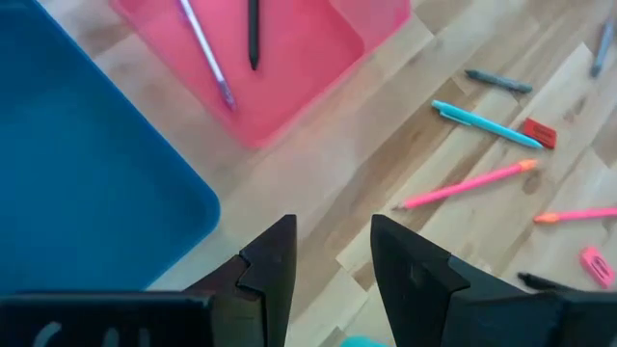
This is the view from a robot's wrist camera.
How should the TCP move vertically in its camera image, up or down, to point straight at the pink eraser at (594, 263)? Format: JSON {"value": "down"}
Which direction and how far sideways to align the fingertips with the blue bin at (110, 207), in cm? Format: JSON Count right as positive. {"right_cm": -17.1}
vertical gripper-frame offset to the black pen at (254, 15), in cm? Format: JSON Positive means up. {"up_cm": 9.7}
how much do we shift the wrist sideways to center the fingers on the pink eraser at (594, 263)
Give it in cm. Format: JSON Use signs: + is right. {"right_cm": 31.3}
Left or right of the gripper: the red eraser at (538, 131)? Format: JSON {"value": "right"}
Where does the black pen at (254, 15) sit laterally compared with the fingertips, in cm? Format: JSON Count right as positive. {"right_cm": -6.4}
How far past the fingertips, in the pointing direction, is the red eraser at (538, 131), in cm? Format: JSON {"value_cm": 26.0}
